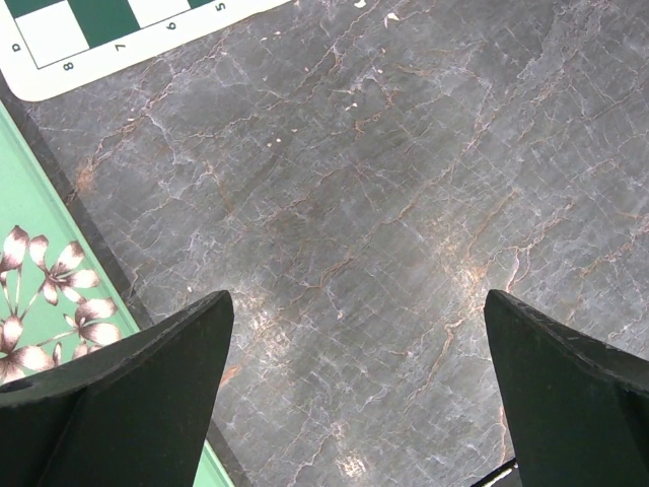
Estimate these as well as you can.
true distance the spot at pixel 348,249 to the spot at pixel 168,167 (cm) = 13.7
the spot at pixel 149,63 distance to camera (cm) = 31.7
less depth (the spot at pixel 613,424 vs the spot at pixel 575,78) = spot at pixel 613,424
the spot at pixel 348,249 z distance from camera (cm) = 31.6
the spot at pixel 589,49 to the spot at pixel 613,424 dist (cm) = 34.6
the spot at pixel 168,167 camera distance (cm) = 31.6
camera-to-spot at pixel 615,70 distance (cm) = 31.9
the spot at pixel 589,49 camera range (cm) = 32.0
